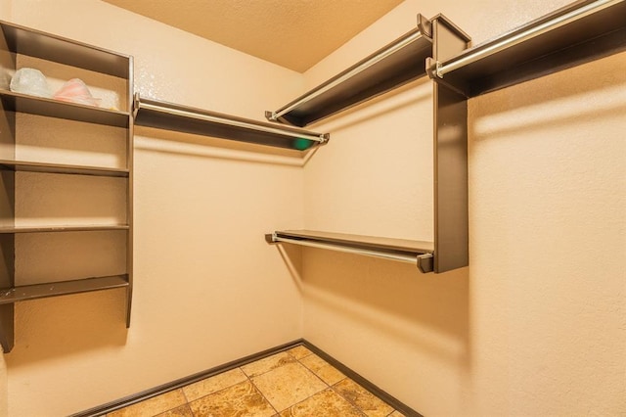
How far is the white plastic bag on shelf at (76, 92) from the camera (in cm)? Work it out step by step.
Endpoints: (53, 95), (99, 103)
Real span ≈ 21.3 cm
Span in pixels = √((99 − 53)² + (103 − 95)²) = 47 px
Focal length ≈ 270 px
Depth = focal length × real span ÷ span in pixels = 270 × 21.3 ÷ 47 = 122.4 cm
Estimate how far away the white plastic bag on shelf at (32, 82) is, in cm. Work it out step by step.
Endpoints: (9, 84), (51, 92)
Real span ≈ 18.2 cm
Span in pixels = √((51 − 9)² + (92 − 84)²) = 43 px
Depth = focal length × real span ÷ span in pixels = 270 × 18.2 ÷ 43 = 114.3 cm
